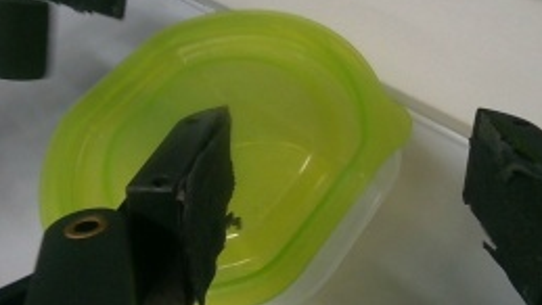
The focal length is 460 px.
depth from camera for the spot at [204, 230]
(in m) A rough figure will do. Around 0.08 m
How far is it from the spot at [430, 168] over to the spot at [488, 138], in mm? Around 91 mm
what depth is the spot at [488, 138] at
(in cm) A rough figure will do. Around 9 cm
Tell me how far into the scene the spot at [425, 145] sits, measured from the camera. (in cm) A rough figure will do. Around 18 cm
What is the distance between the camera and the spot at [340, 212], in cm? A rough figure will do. Around 11 cm
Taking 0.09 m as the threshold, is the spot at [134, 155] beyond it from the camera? Yes
